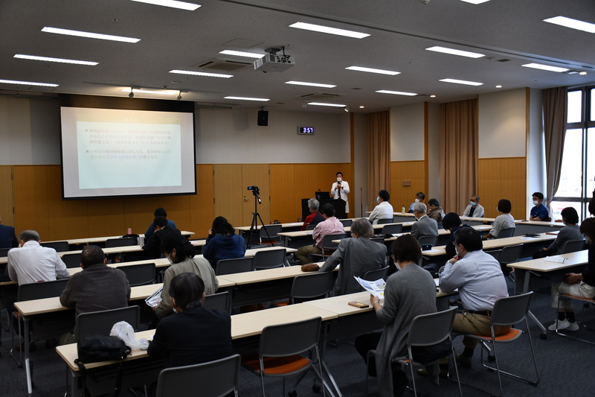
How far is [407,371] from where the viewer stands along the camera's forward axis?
175 inches

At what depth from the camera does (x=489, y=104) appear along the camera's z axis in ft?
40.8

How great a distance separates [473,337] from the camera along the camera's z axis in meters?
3.87

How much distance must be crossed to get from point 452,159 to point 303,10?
9.09m

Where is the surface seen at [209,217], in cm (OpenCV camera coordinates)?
(-243, 51, 1377)

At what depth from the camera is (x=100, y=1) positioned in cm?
535

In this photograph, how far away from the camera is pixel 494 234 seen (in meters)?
8.12

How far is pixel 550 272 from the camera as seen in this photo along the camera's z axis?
5.51 m

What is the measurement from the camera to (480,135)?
12.6 metres

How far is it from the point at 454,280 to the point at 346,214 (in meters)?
9.86

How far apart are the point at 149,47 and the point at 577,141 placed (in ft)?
32.5

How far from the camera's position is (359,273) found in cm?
476

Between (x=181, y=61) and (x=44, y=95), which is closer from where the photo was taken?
(x=181, y=61)

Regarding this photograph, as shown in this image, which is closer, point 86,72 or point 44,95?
point 86,72

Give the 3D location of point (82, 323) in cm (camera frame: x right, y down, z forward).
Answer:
(-152, 88, 352)

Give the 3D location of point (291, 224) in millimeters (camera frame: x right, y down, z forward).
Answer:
(-130, 536, 10266)

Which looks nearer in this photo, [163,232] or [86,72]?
[163,232]

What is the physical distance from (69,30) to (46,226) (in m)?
6.41

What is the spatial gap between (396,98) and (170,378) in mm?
11529

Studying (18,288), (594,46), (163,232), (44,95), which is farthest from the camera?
(44,95)

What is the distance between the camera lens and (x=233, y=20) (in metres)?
6.12

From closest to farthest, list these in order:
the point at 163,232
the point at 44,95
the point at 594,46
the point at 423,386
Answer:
the point at 423,386
the point at 163,232
the point at 594,46
the point at 44,95

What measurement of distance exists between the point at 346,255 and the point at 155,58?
5123 millimetres
